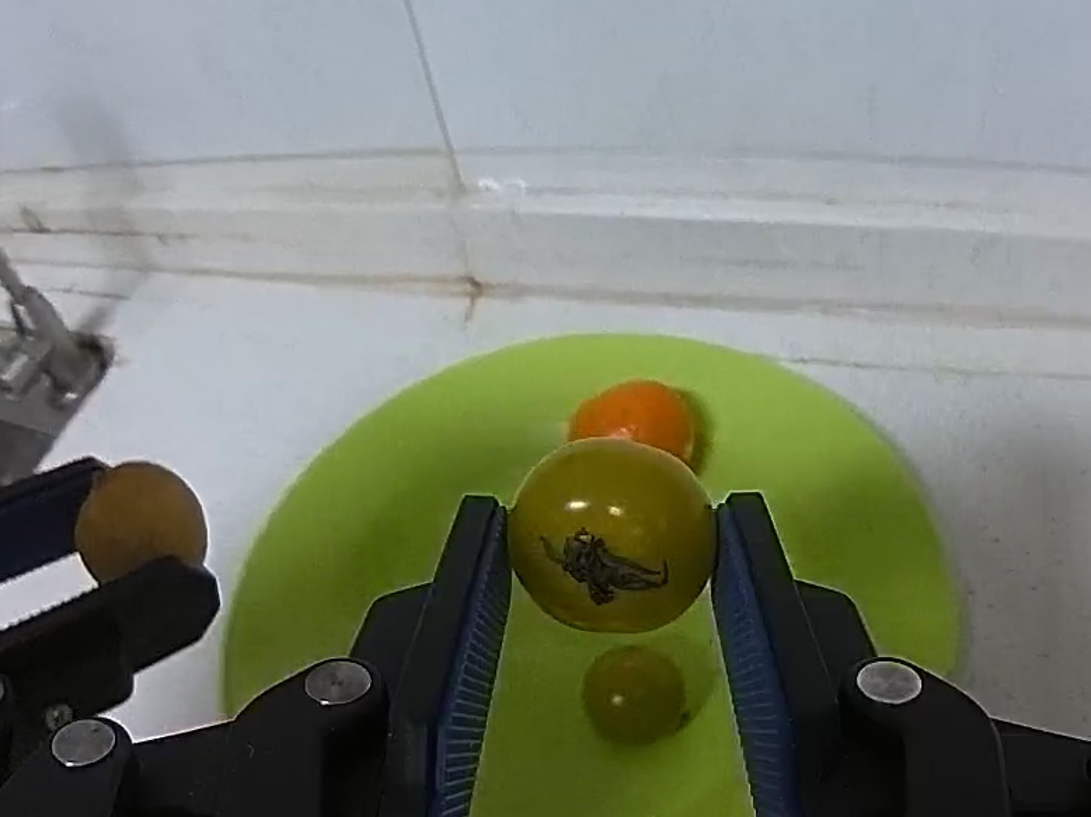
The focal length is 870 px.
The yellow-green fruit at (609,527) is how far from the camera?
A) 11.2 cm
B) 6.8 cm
A
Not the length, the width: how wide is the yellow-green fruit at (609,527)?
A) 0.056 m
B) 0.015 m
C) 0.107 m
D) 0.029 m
D
